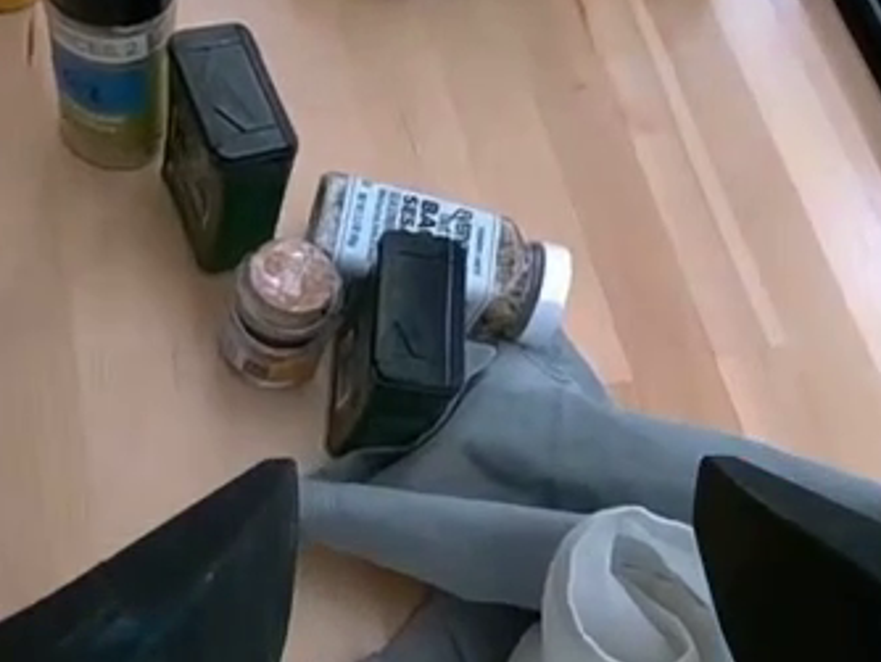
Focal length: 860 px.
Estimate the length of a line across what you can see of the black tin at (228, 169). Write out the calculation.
Actual size ≈ 9.5 cm
Edges: (224, 271), (235, 23)
Apparent size = √((235 - 224)² + (271 - 23)²) = 248 px
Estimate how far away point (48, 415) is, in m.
0.315
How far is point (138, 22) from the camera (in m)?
0.293
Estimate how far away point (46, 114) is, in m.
0.364
